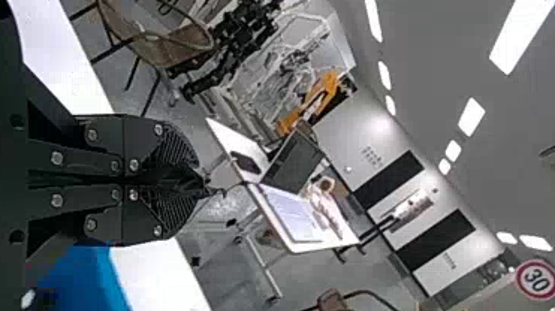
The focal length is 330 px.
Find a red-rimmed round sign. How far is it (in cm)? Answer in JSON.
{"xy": [537, 278], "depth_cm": 386.5}
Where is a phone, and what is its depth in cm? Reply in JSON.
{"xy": [247, 163], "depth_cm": 118.5}
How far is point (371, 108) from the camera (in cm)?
883.4
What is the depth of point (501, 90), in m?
3.662
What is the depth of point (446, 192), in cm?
886.7
